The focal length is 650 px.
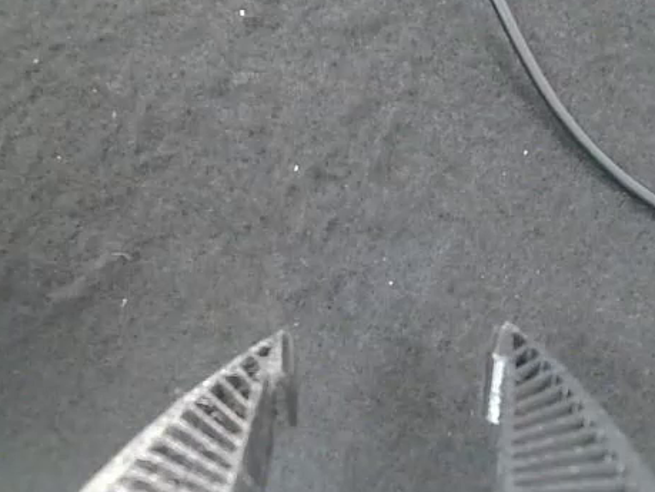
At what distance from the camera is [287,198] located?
6.40 inches

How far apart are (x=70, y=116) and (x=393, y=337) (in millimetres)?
99

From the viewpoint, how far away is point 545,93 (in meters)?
0.161

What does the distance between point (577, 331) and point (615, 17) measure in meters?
0.085

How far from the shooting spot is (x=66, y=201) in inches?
6.47

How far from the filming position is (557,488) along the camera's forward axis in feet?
0.285

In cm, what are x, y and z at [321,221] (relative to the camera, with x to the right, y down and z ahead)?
(-0.1, -0.6, 16.1)

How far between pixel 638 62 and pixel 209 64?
11.2 cm

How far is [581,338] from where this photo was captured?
0.151 metres

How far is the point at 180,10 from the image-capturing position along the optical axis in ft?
0.578

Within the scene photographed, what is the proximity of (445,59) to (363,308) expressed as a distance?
70 mm

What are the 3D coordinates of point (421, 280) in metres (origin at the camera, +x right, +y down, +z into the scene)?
(0.023, 0.008, 0.156)

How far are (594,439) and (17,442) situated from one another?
12.5 cm

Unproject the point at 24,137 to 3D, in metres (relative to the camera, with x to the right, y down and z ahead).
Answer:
(-0.076, -0.027, 0.169)

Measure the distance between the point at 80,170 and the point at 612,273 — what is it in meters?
0.134

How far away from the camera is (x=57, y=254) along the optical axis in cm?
16.1

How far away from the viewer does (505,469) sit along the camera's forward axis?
92 mm

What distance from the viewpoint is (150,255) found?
0.160 m
